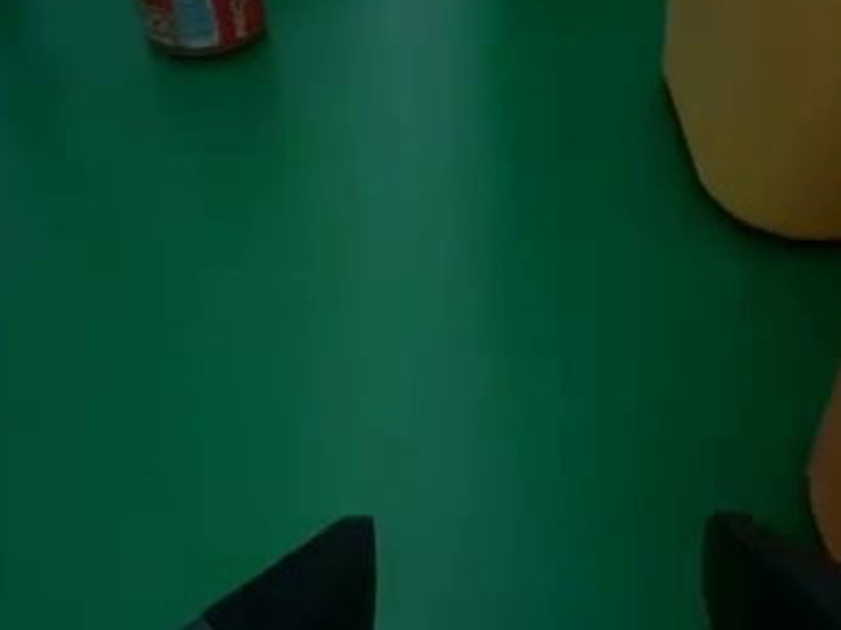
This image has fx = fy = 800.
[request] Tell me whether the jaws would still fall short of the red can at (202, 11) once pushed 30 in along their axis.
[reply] Nope
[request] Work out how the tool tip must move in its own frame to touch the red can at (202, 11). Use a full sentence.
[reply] Move 0.131 m to the left, 0.103 m up and 0.330 m forward.
